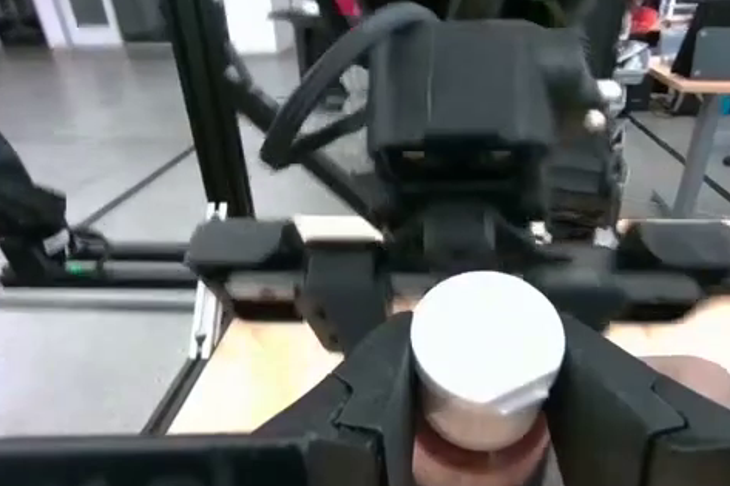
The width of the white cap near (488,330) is 24 mm.
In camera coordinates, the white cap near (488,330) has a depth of 86 mm.
